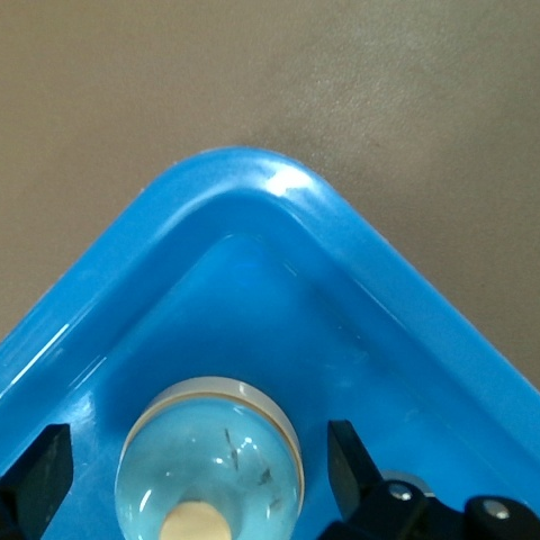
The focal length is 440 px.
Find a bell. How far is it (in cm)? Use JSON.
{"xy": [209, 450], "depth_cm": 12.9}
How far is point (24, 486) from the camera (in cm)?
11.5
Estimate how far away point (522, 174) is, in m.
0.150
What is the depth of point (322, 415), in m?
0.156
